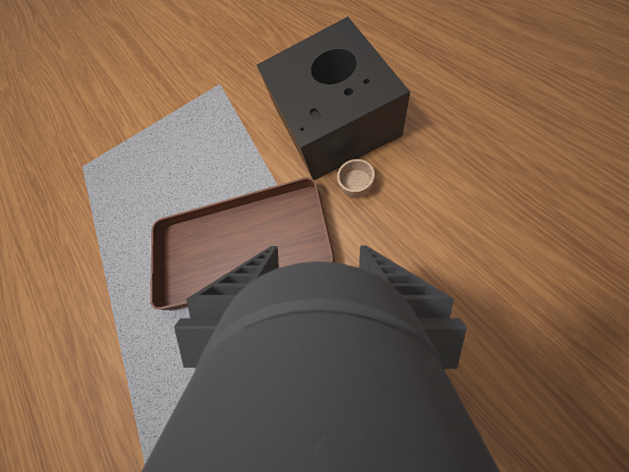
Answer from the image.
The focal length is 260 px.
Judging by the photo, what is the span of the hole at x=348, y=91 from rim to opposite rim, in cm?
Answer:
about 1 centimeter
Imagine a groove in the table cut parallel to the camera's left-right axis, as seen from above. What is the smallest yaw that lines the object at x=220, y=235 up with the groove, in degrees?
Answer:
about 11°
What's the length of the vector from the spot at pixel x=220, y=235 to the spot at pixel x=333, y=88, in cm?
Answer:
about 20 centimeters
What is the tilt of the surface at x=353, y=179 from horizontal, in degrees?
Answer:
about 0°
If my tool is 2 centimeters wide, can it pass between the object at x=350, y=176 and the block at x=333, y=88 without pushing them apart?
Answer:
nope
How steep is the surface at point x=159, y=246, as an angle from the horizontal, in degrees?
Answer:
about 88°
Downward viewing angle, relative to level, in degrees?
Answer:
about 69°
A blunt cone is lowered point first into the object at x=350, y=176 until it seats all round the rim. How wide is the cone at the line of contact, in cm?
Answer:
about 3 centimeters
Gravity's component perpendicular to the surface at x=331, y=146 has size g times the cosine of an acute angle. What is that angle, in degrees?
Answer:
about 90°
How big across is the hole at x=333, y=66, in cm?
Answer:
about 5 centimeters
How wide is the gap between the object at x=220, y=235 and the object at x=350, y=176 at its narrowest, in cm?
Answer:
about 2 centimeters
